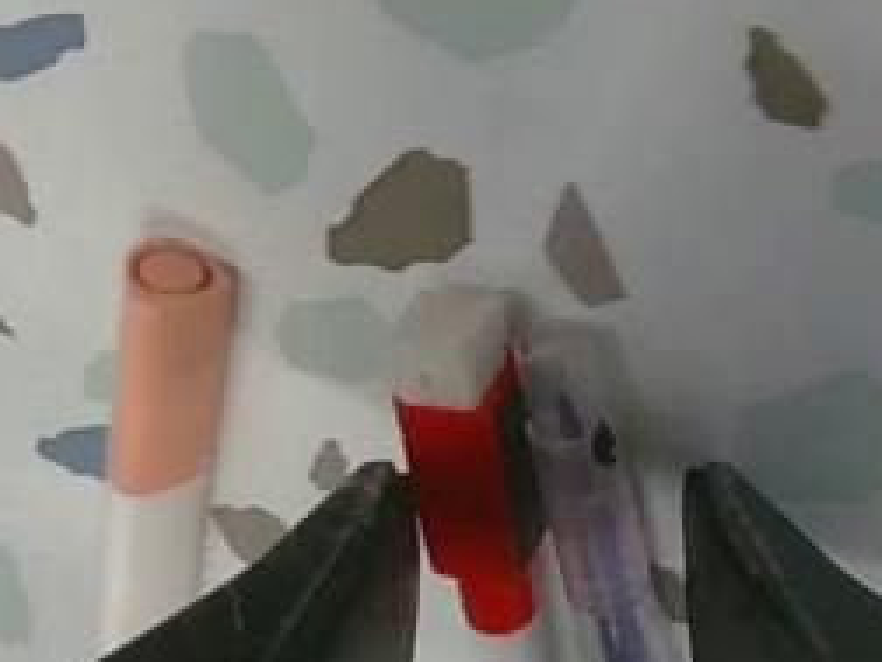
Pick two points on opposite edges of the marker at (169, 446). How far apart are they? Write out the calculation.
Physical size ≈ 1.2 cm
Edges: (110, 440), (211, 451)
Size in pixels = √((211 - 110)² + (451 - 440)²) = 102 px
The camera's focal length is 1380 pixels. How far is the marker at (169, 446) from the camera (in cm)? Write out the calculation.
Distance from the camera = focal length × physical size / size in pixels = 1380 × 1.2 / 102 = 16.2 cm
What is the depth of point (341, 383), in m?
0.16
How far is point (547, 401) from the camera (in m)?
0.14
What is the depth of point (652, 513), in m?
0.16
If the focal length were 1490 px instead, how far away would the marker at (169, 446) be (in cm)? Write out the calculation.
Distance from the camera = focal length × physical size / size in pixels = 1490 × 1.2 / 102 = 17.5 cm
